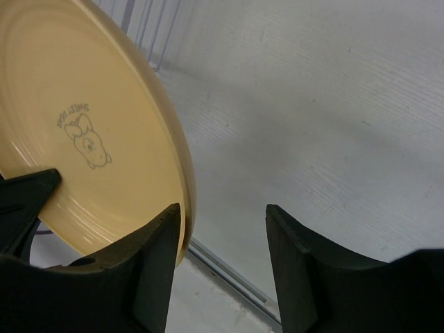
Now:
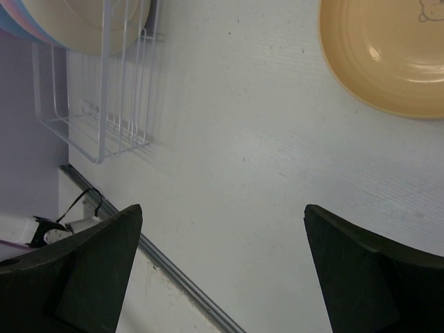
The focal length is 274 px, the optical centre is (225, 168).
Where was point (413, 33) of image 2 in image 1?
out of view
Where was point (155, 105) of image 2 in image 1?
[182, 19]
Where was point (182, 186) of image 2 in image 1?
[208, 129]
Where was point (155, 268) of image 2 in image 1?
hidden
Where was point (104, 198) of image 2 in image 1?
hidden
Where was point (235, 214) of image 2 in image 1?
[286, 166]
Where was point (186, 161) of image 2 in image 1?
[220, 98]
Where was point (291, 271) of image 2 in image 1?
[351, 233]
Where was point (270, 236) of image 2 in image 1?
[331, 194]
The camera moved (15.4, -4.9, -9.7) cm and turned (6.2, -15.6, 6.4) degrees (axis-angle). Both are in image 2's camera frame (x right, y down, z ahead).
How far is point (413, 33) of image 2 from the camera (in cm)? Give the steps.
Match in image 1: out of view, so can't triangulate
Estimated depth ≈ 23.6 cm
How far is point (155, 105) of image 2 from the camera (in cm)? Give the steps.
Match in image 1: (182, 19)
Lens distortion: small
Without the rotation = (182, 19) rotated by (-6.2, 15.6, -6.4) degrees = (243, 58)
Parallax in x = 243 − 155 = 88 px
Pixels from centre = 243 − 225 = 18 px
Depth = (focal length × move right − pixels from centre × move ahead) / parallax = (274 × 15.4 − 18 × (-9.7)) / 88 = (4219.6 − (-174.6)) / 88 = 4394.2 / 88 = 49.9 cm
